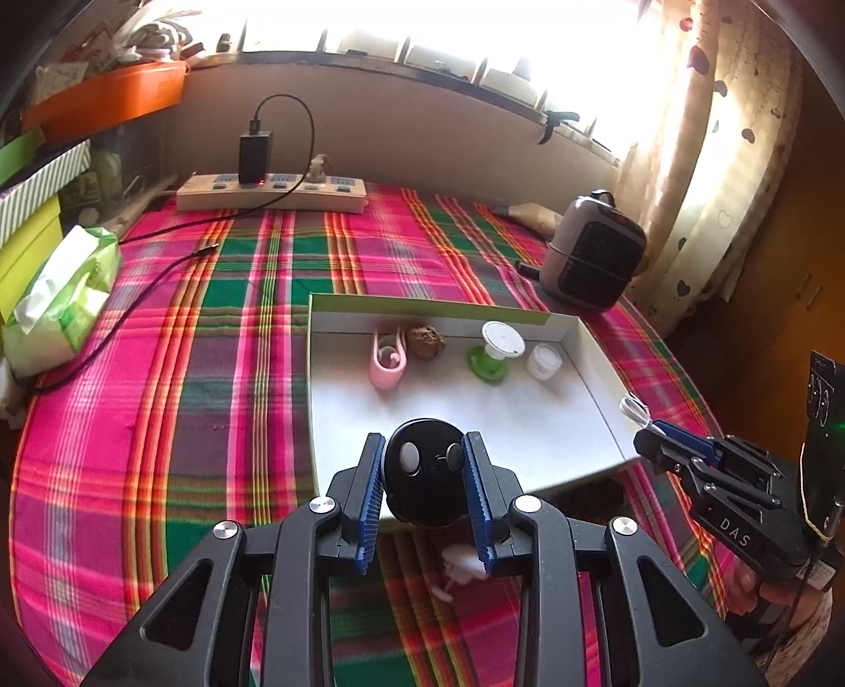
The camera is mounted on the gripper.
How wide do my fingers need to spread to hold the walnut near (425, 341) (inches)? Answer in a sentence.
In reality, the walnut near (425, 341) is 1.0 in wide.
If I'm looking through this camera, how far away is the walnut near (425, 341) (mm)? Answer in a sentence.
The walnut near (425, 341) lies at roughly 219 mm from the camera.
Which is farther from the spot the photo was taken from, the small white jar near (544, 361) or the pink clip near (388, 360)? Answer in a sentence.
Of the small white jar near (544, 361) and the pink clip near (388, 360), the one farther from the camera is the small white jar.
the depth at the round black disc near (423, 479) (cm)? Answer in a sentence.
The depth of the round black disc near (423, 479) is 10.8 cm.
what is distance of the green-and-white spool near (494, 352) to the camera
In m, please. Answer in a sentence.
The z-distance from the camera to the green-and-white spool near (494, 352) is 0.232 m.
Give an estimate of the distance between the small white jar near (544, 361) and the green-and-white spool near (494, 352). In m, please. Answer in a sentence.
Measured point to point, the small white jar near (544, 361) and the green-and-white spool near (494, 352) are 0.053 m apart.
